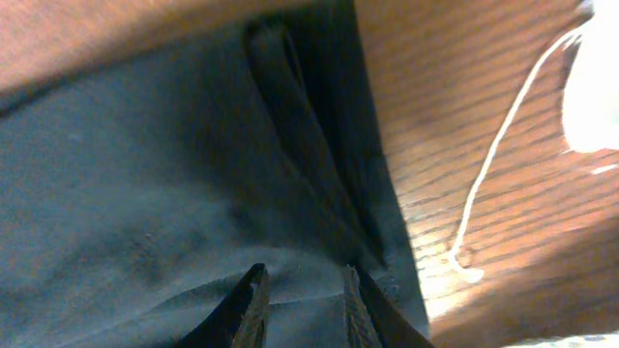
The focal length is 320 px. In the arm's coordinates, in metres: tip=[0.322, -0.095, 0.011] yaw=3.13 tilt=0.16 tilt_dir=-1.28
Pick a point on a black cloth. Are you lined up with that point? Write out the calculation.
Black cloth: at (194, 168)
Going straight down, the gripper lands at: (308, 257)
Offset right in the image ≈ -0.039 m
Offset up in the image ≈ 0.031 m
Image right, in the arm's axes = (cos(yaw), sin(yaw)) = (cos(3.13), sin(3.13)) = (-1.000, 0.012)
Image up, in the arm's axes = (-sin(yaw), cos(yaw)) = (-0.012, -1.000)
Move = offset right · image right + offset up · image up = -0.039 · (-1.000, 0.012) + 0.031 · (-0.012, -1.000) = (0.039, -0.031) m
New position = tip + move = (0.322, -0.095) + (0.039, -0.031) = (0.361, -0.126) m
Length of the move = √(0.039² + (-0.031)²) = 0.050 m
Lined up (within 0.02 m)? 0.050 ≥ 0.02, so no
